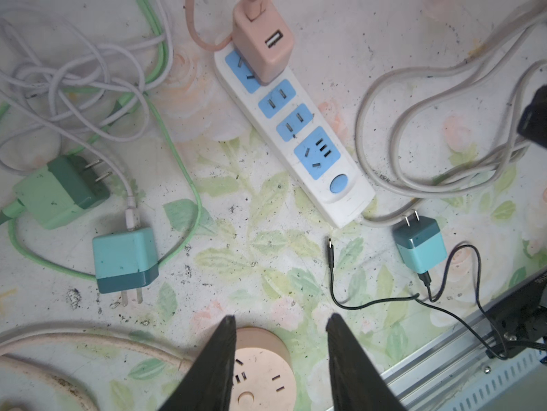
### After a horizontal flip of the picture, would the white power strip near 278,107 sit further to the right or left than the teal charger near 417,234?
Right

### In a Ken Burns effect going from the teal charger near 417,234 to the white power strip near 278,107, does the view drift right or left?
Left

